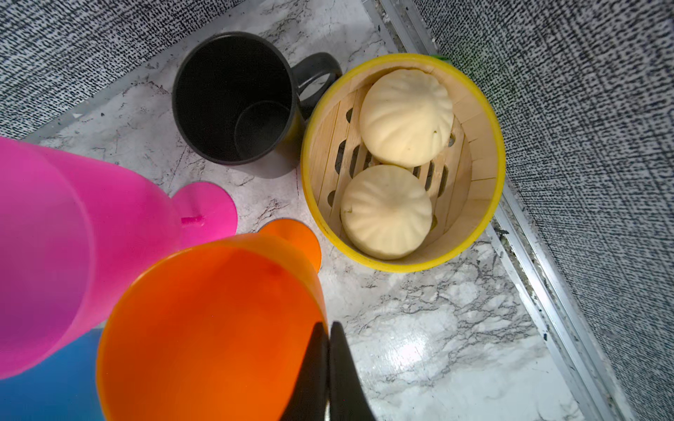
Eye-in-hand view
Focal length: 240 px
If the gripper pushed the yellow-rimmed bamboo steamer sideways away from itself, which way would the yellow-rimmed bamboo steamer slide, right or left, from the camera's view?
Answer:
right
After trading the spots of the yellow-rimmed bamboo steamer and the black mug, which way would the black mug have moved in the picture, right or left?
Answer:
right
